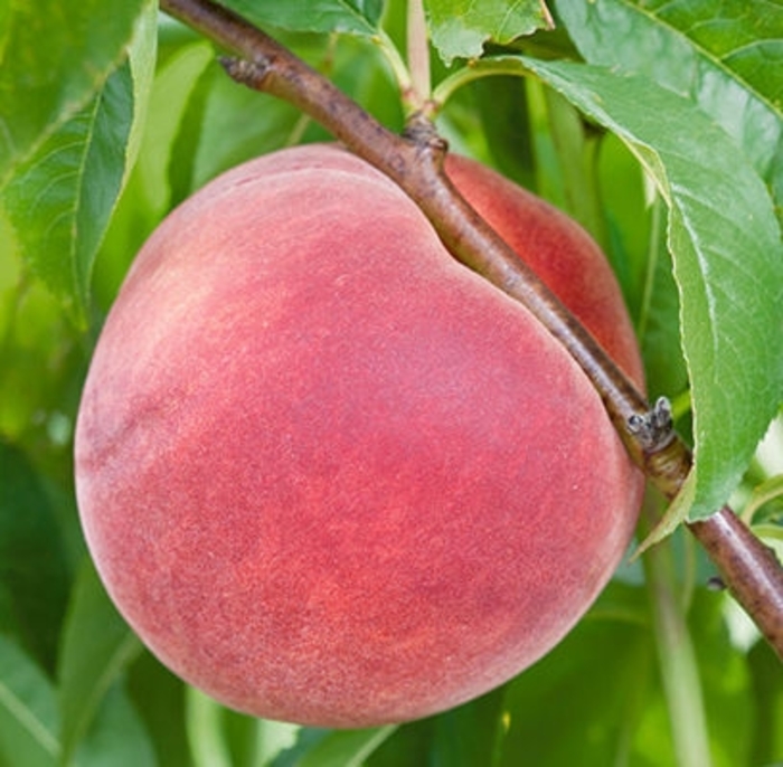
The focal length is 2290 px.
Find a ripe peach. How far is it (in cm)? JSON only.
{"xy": [349, 445], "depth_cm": 28.7}
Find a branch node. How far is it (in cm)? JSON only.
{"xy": [653, 426], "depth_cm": 30.5}
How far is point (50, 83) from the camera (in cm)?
24.7
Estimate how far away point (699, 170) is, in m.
0.302
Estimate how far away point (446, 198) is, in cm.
31.6
